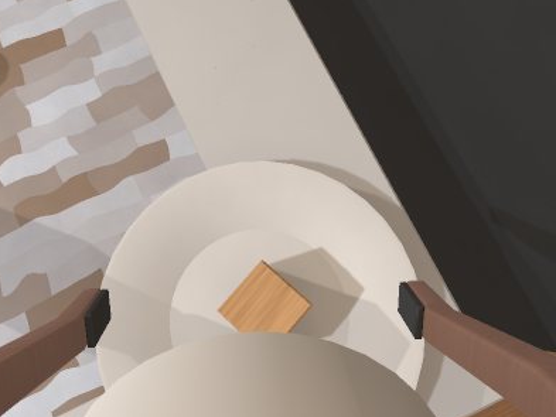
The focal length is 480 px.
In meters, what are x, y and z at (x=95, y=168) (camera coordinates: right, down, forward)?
(-0.129, -0.028, 0.337)

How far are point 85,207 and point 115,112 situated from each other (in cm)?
7.2

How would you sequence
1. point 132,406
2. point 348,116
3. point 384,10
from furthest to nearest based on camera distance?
point 384,10 > point 348,116 > point 132,406

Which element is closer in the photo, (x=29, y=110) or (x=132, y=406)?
(x=132, y=406)

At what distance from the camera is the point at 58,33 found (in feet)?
1.182

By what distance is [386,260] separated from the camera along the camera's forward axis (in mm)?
306

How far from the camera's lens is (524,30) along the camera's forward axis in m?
0.255

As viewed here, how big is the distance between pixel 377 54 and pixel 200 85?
0.592ft

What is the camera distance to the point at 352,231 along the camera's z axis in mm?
312

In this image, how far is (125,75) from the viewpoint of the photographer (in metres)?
0.352

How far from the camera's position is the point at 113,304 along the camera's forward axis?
0.301 meters

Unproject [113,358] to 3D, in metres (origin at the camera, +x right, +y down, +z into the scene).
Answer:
(-0.101, 0.092, 0.294)

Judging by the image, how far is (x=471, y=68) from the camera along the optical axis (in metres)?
0.313

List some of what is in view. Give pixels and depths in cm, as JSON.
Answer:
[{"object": "plate", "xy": [229, 238], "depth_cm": 32.1}, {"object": "cube", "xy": [265, 303], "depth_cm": 27.4}]

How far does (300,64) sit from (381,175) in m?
0.102

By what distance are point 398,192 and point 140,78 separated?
32.4cm

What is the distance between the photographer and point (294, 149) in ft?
1.110
